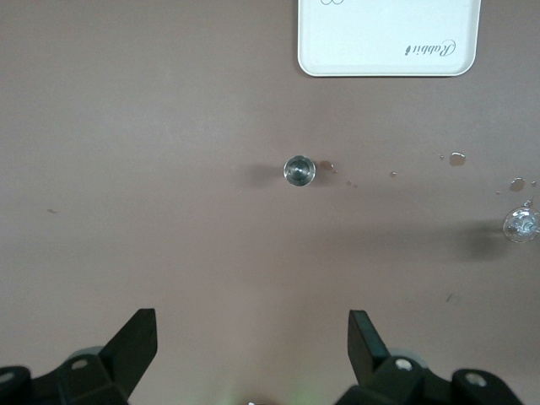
(1) Is the separation between the spot at pixel (105, 96) and the camera under 40 centimeters? Return JSON.
Solution: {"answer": false}
(2) Estimate depth: the spot at pixel (444, 367). In cm, please. Return JSON.
Solution: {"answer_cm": 67.1}
(3) Give an estimate of the distance between the spot at pixel (171, 151) and the spot at pixel (424, 104). In cm, please. Return JSON.
Solution: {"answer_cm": 47.2}
(4) Give me the range from the camera to the spot at pixel (171, 151). In cm, please. Return JSON.
Solution: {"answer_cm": 61.4}
(5) Give the depth of the spot at pixel (262, 254) relative to the camera. In cm, please. Return JSON.
Solution: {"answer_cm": 64.3}
